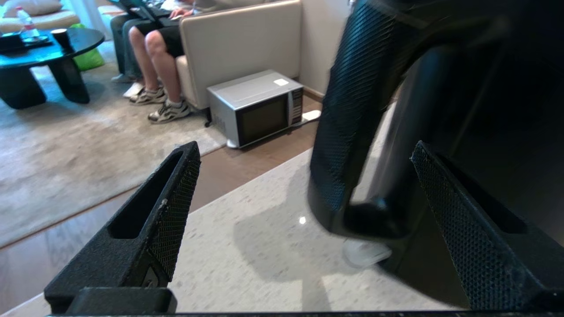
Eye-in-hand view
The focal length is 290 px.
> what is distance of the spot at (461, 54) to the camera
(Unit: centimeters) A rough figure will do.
Approximately 12 centimeters.
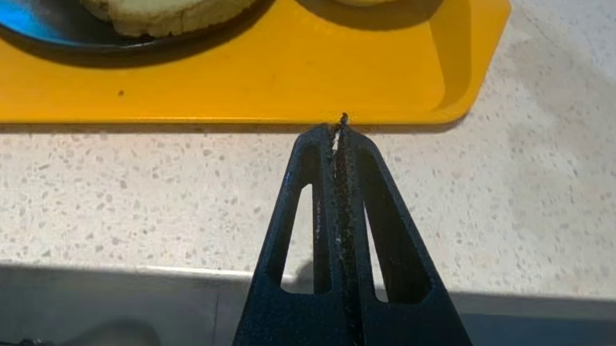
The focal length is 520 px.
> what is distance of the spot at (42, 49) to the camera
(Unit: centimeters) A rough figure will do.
Approximately 28 centimeters.
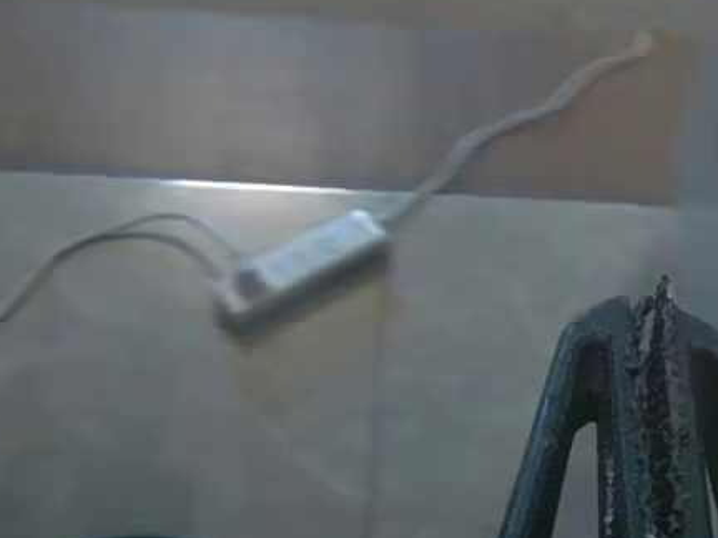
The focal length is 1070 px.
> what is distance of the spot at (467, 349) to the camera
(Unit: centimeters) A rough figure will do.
Approximately 129 centimeters.
